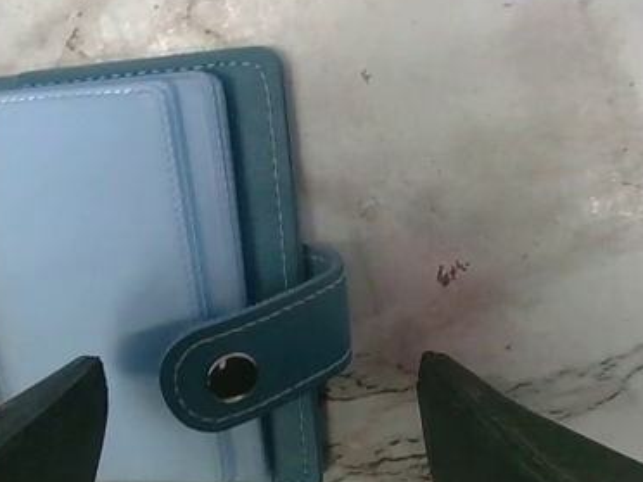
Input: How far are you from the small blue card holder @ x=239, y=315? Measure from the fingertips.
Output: Something like 1.2 in.
